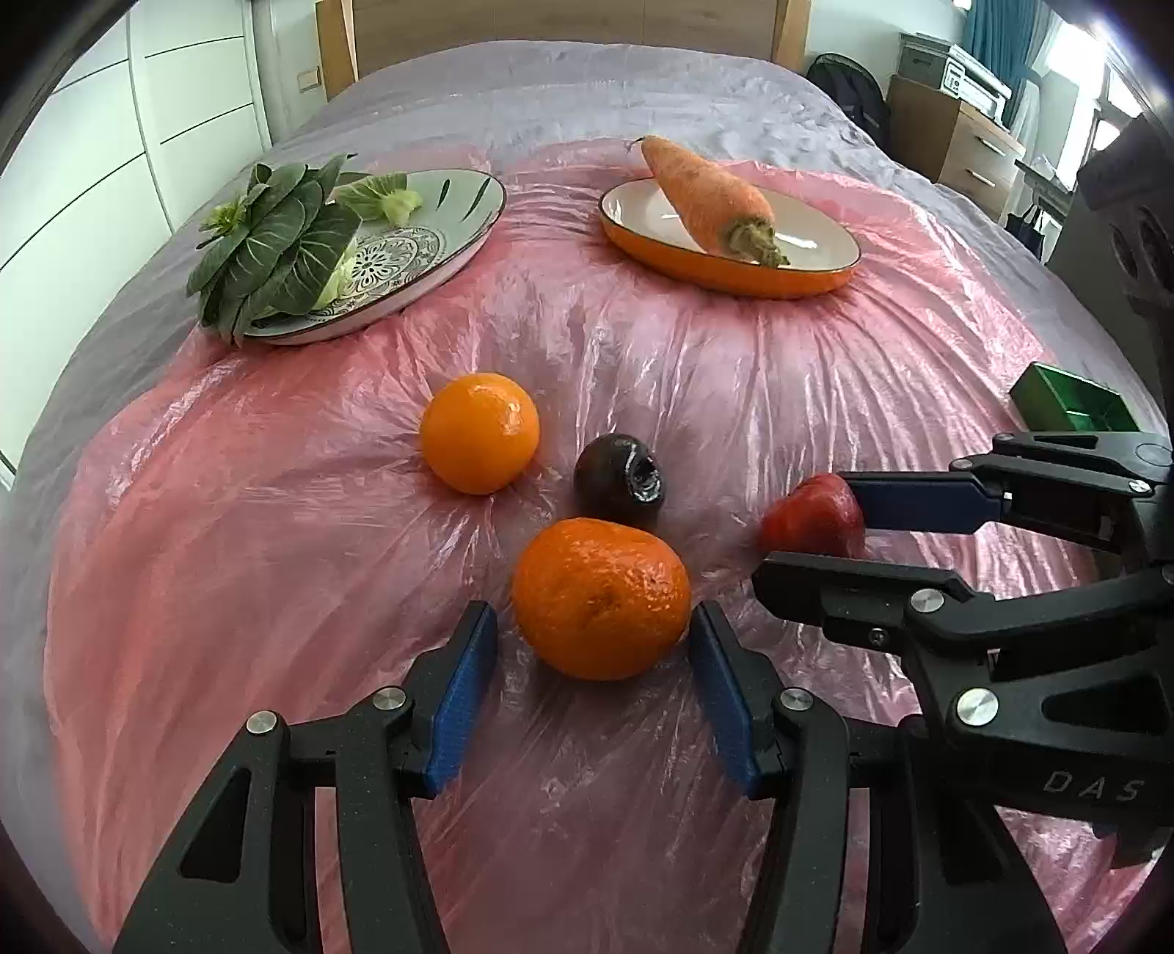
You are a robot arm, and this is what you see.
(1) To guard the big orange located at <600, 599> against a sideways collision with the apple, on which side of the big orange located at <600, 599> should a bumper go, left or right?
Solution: right
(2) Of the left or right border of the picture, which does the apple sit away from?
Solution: left
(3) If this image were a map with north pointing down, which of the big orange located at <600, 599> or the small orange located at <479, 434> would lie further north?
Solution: the big orange
